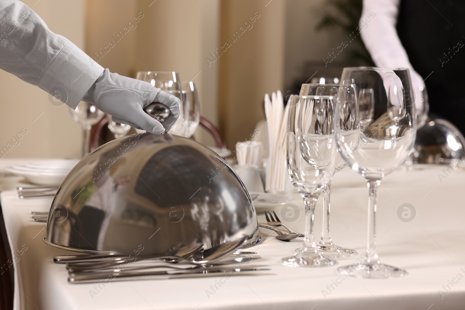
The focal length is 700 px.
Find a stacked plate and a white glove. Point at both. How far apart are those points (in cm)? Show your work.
Stacked plate: pixel (44, 170), depth ≈ 126.6 cm
White glove: pixel (131, 101), depth ≈ 92.5 cm
Gap across the image ≈ 22.9 cm
Depth gap = 126.6 - 92.5 = 34.1 cm
Straight-line distance = √(gap across the image² + depth gap²) = √(22.9² + 34.1²) = 41.1 cm
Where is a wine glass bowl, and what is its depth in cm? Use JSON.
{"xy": [375, 143], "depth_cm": 76.1}
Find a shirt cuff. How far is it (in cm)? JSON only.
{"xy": [70, 75], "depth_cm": 96.6}
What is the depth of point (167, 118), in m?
0.93
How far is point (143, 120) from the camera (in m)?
0.90
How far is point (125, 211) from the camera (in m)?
0.77
